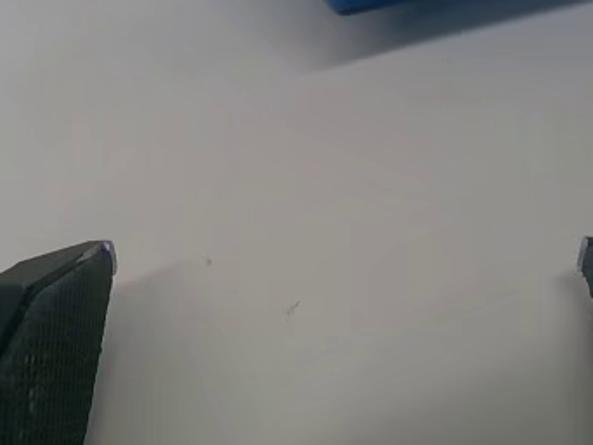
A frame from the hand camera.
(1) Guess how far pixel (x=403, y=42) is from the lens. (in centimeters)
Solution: Approximately 16.3 cm.
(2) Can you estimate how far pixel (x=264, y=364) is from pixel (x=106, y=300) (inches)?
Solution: My estimate is 1.0 in.
